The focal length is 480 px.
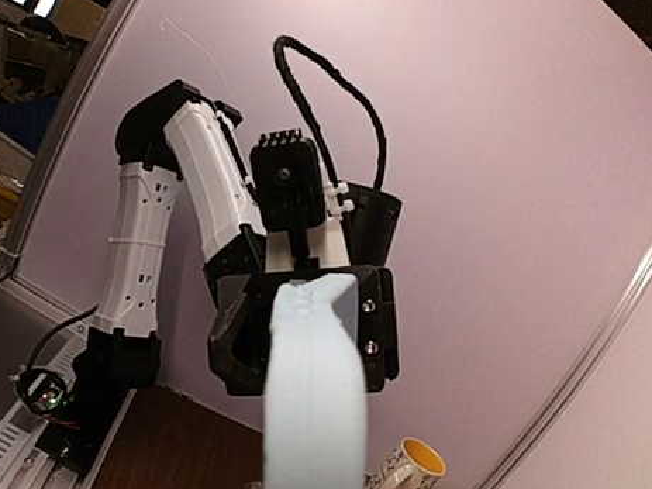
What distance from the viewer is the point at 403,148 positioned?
27.75 inches

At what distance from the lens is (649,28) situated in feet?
7.75

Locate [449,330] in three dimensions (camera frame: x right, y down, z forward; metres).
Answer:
(0.212, 0.145, 0.790)

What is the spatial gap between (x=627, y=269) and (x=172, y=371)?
0.86m

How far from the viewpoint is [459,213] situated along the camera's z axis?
0.74 meters

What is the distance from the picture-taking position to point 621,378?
2.466ft

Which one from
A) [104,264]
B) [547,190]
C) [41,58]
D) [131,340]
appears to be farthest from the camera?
[41,58]

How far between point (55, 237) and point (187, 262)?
22.5 cm

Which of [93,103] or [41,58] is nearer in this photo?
[93,103]

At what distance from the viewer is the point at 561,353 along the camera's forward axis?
0.83 m

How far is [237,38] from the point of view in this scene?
63.8 cm

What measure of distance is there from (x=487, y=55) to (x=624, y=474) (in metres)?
0.72

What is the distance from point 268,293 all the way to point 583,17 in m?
0.76

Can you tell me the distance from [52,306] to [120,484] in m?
0.34

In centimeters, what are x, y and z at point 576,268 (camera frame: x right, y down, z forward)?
(45.7, 4.2, 79.1)

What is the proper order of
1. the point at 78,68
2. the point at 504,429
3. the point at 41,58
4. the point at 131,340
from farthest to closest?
1. the point at 41,58
2. the point at 504,429
3. the point at 78,68
4. the point at 131,340

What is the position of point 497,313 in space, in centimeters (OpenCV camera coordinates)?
(30.0, 11.9, 79.3)

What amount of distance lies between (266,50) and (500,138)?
15.16 inches

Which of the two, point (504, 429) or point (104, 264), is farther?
point (504, 429)

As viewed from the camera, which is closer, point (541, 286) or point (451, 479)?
point (541, 286)

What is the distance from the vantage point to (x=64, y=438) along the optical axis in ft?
1.53

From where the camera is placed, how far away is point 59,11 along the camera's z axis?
3215 mm

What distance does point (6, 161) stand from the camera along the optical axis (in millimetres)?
777
